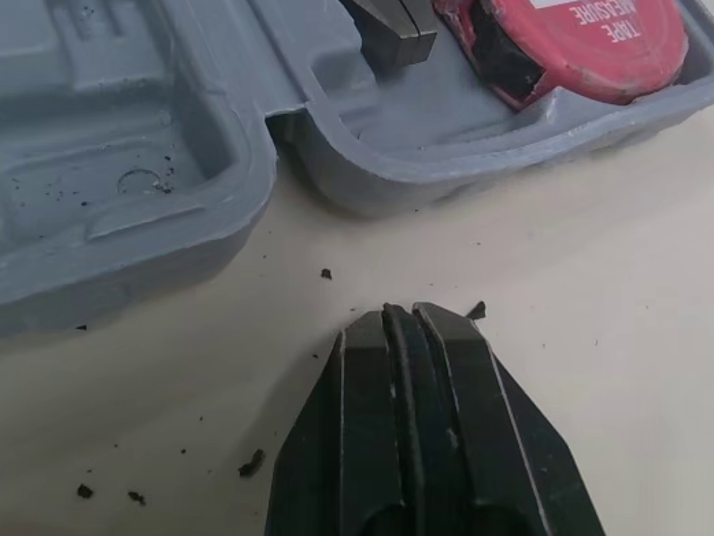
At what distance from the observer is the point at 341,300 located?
0.12 meters

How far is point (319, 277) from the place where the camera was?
0.12 m

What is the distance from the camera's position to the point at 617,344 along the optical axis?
0.13 metres

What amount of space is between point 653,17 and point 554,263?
0.07 m

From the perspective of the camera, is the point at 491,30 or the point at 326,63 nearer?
the point at 326,63

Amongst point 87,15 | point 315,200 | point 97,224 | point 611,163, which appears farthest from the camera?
point 611,163

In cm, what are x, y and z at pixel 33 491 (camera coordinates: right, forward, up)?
(-5.4, 9.0, -3.7)

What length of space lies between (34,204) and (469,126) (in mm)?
95

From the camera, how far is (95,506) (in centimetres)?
9.2

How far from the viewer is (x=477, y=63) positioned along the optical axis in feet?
0.45

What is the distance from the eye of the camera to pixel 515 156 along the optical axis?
4.39 inches

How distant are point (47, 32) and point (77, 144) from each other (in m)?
0.02

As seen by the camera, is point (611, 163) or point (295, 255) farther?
point (611, 163)

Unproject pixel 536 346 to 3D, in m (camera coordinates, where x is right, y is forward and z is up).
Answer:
(0.042, 0.124, -0.018)

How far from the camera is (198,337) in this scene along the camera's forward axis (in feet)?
0.34

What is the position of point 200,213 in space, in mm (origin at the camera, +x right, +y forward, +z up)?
(-24, 82, 8)

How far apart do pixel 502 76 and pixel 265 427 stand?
10.0cm

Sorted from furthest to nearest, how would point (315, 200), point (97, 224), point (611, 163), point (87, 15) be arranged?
point (611, 163) → point (315, 200) → point (87, 15) → point (97, 224)

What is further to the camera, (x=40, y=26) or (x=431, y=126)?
(x=431, y=126)

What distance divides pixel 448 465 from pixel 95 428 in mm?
67

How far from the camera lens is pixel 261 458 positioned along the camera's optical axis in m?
0.10

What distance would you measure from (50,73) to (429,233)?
82 millimetres

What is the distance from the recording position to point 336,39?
10.7 cm
